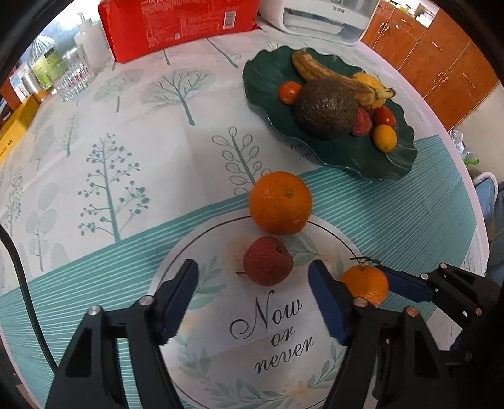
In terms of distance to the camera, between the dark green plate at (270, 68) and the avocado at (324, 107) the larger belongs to the dark green plate.
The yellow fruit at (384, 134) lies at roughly 7 inches from the camera.
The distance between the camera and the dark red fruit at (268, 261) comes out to 5 inches.
